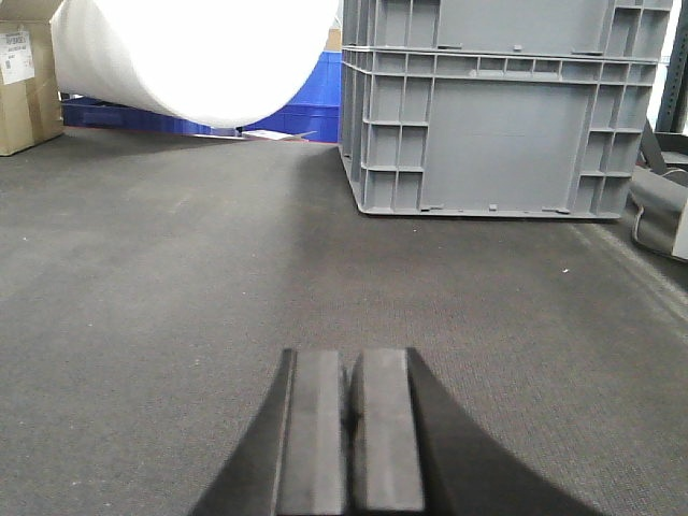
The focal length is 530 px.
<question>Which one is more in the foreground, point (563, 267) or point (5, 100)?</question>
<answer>point (563, 267)</answer>
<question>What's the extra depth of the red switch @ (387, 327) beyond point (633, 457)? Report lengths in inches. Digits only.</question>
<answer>No red switch in view</answer>
